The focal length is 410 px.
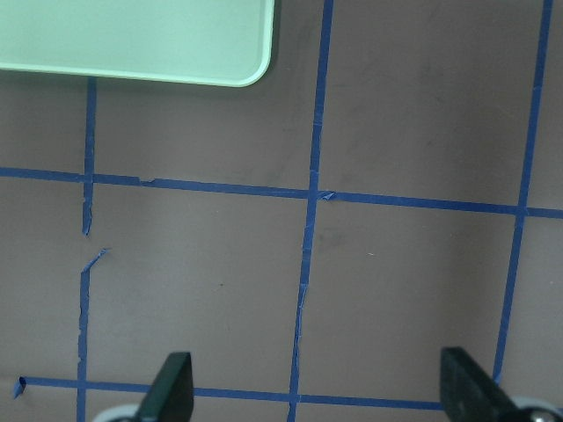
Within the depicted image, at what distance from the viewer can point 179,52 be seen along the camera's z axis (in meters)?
0.424

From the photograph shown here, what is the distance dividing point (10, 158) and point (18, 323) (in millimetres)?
183

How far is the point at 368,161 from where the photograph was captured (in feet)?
1.463

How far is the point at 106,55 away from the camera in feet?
1.386

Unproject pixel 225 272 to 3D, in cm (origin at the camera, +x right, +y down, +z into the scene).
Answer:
(-6.4, 6.8, 45.6)

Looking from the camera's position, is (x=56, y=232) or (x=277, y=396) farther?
(x=277, y=396)

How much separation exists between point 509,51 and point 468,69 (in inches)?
1.89

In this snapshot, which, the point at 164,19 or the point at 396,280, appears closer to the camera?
the point at 164,19

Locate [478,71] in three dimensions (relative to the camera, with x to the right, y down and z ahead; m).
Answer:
(0.211, -0.151, 0.437)

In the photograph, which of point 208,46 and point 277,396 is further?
point 277,396

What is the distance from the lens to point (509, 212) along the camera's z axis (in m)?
0.457

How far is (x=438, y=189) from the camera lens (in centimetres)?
45.2

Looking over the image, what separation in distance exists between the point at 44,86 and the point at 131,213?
15.9cm

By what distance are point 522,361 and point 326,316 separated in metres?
0.240

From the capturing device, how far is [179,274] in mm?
455

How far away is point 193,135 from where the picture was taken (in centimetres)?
43.7

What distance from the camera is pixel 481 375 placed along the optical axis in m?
0.123
